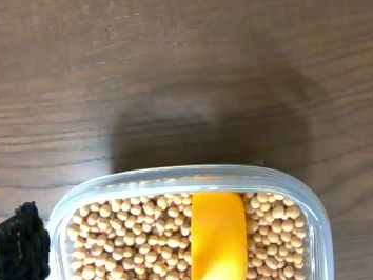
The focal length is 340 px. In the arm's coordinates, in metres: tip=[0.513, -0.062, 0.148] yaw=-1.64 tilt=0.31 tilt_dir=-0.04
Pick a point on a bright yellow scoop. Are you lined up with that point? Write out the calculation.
Bright yellow scoop: pixel (217, 235)
Where the gripper would land: (206, 126)
Error right in the image ≈ 0.007 m
Error up in the image ≈ -0.048 m
Image right, in the arm's axes = (cos(yaw), sin(yaw)) = (cos(-1.64), sin(-1.64)) = (-0.069, -0.998)
Image up, in the arm's axes = (-sin(yaw), cos(yaw)) = (0.998, -0.069)
Move = error right · image right + error up · image up = 0.007 · (-0.069, -0.998) + (-0.048) · (0.998, -0.069) = (-0.048, -0.004) m
Goal = tip + move = (0.513, -0.062) + (-0.048, -0.004) = (0.465, -0.066) m
Length of the move = √((-0.048)² + (-0.004)²) = 0.048 m
Lined up (within 0.02 m)? 0.048 ≥ 0.02, so no
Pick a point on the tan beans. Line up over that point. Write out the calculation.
Tan beans: pixel (123, 241)
Where the gripper would land: (206, 126)
Error right in the image ≈ -0.047 m
Error up in the image ≈ -0.058 m
Image right, in the arm's axes = (cos(yaw), sin(yaw)) = (cos(-1.64), sin(-1.64)) = (-0.069, -0.998)
Image up, in the arm's axes = (-sin(yaw), cos(yaw)) = (0.998, -0.069)
Move = error right · image right + error up · image up = -0.047 · (-0.069, -0.998) + (-0.058) · (0.998, -0.069) = (-0.055, 0.051) m
Goal = tip + move = (0.513, -0.062) + (-0.055, 0.051) = (0.458, -0.011) m
Length of the move = √((-0.055)² + 0.051²) = 0.075 m
Already lined up (within 0.02 m)? 0.075 ≥ 0.02, so no
